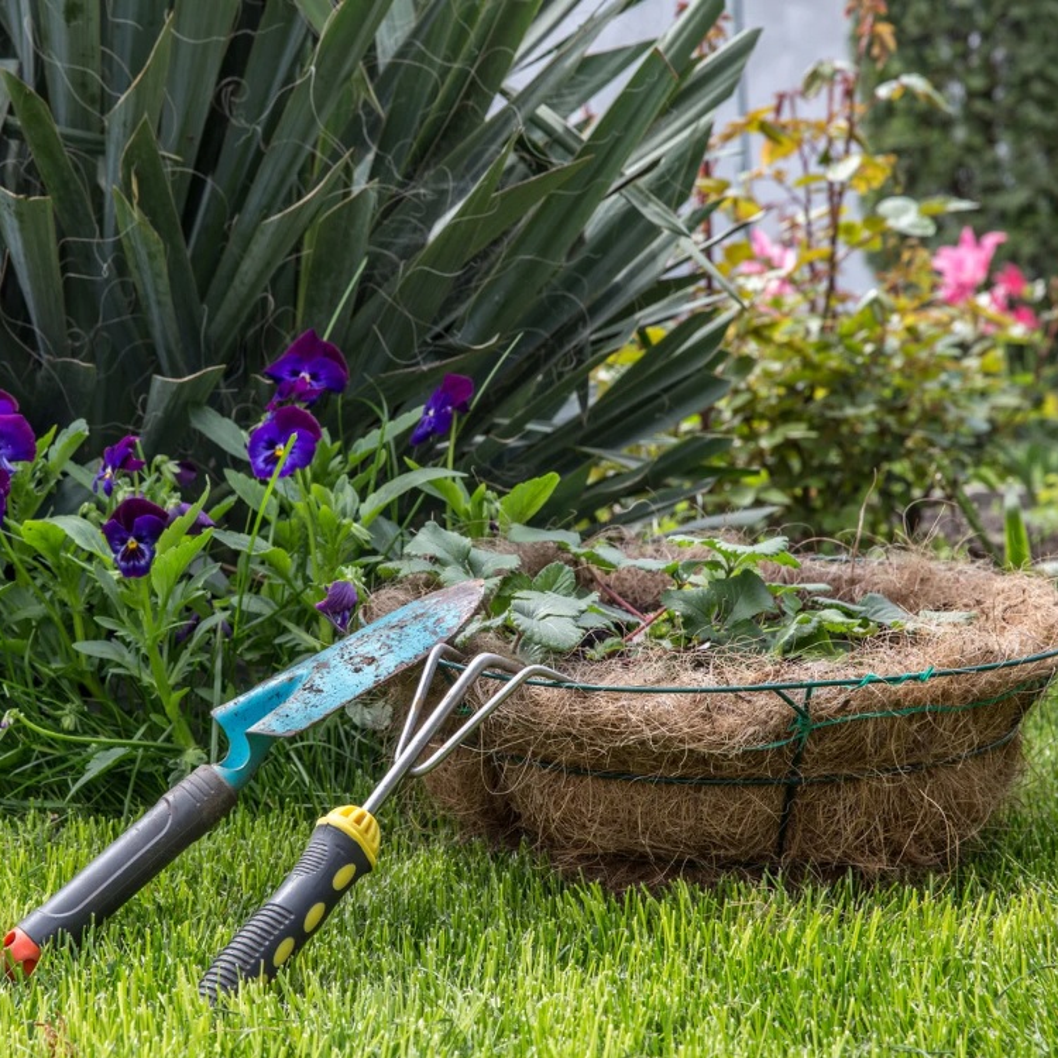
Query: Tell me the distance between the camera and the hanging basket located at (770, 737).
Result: Looks like 0.993 m.
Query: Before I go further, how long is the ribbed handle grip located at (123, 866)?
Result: It measures roughly 0.131 m.
